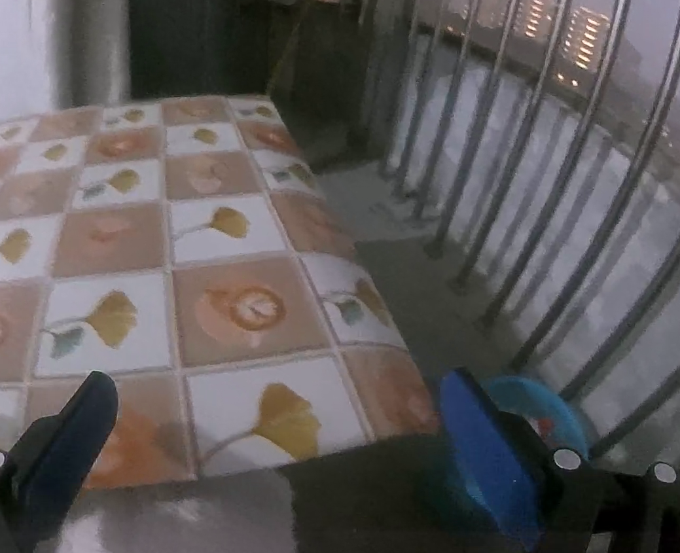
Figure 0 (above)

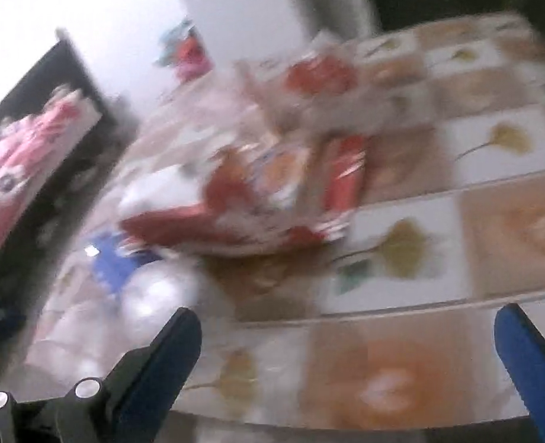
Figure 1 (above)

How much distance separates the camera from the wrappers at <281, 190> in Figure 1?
The camera is 32.0 cm from the wrappers at <281, 190> in Figure 1.
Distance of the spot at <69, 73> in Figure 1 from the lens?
Looks like 216.9 cm.
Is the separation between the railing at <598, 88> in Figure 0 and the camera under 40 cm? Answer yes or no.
no
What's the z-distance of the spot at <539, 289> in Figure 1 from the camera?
I'd estimate 15.9 cm.
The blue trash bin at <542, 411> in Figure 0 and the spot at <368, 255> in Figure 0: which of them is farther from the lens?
Farther: the spot at <368, 255> in Figure 0
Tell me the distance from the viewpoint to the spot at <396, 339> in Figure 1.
Somewhere near 18.6 cm.
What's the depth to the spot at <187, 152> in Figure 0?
Close to 42.2 cm.
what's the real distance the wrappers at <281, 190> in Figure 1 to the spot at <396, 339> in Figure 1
Roughly 17.3 cm.
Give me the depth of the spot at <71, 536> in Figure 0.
About 13.2 cm.
